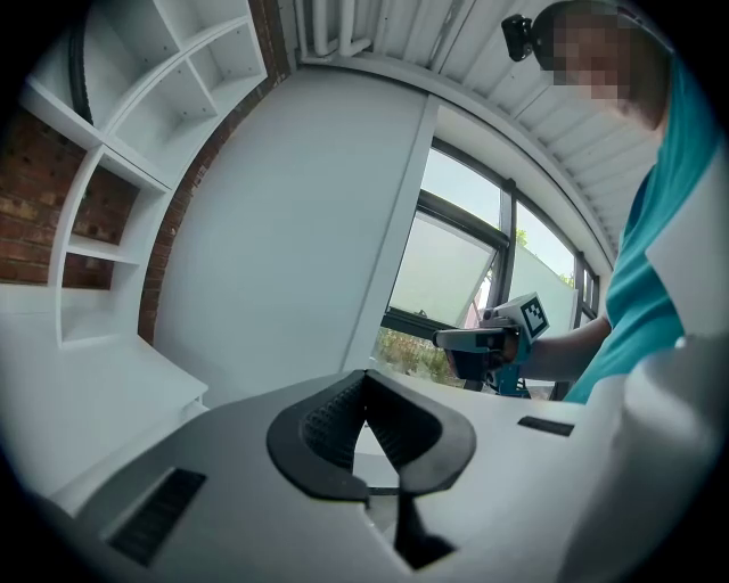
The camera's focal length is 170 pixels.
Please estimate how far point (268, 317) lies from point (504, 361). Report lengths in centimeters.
75.4 cm.
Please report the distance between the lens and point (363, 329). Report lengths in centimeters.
68.2 cm.
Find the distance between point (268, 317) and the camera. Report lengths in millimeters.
655 mm.
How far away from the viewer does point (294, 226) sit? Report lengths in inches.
26.8 in.
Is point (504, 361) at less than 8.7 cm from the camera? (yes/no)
No.
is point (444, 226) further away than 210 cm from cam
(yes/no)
No.
